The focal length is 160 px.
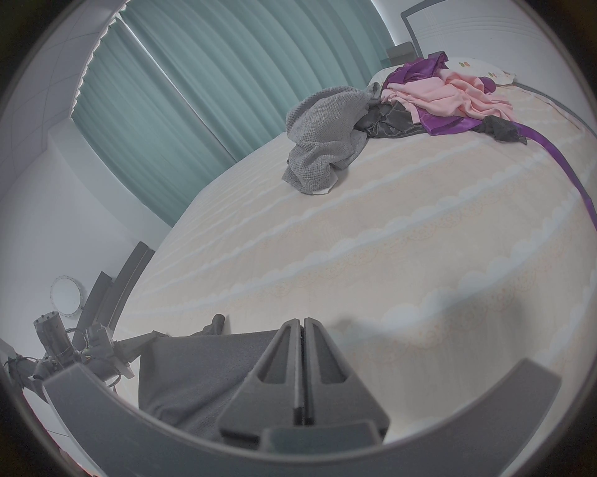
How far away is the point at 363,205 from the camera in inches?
6.83

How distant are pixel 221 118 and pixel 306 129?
1.448m

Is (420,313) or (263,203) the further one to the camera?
(263,203)

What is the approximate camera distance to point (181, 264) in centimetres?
36.8

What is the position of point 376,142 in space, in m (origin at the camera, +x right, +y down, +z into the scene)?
(0.145, -0.178, 0.255)

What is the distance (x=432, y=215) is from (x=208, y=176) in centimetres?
194.7

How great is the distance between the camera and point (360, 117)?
10.19 inches

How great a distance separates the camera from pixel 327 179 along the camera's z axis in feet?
0.693

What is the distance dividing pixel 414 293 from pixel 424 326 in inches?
0.95

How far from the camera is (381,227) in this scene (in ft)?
0.471

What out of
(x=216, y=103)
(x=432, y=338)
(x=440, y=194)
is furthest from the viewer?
(x=216, y=103)

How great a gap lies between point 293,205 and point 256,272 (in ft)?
0.388

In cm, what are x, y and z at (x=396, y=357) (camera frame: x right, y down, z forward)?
(6.1, 7.4, 7.7)

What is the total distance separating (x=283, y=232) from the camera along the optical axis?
0.218 meters

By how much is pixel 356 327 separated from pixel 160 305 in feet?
1.424

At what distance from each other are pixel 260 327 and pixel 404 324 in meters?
0.123

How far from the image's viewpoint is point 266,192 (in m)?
0.344

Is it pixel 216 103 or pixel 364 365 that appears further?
pixel 216 103

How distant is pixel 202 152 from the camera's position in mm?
1368

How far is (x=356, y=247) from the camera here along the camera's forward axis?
14.5 centimetres

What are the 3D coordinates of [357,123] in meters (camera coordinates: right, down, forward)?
(0.118, -0.228, 0.268)

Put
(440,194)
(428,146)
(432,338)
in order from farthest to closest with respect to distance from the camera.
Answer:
(428,146), (440,194), (432,338)
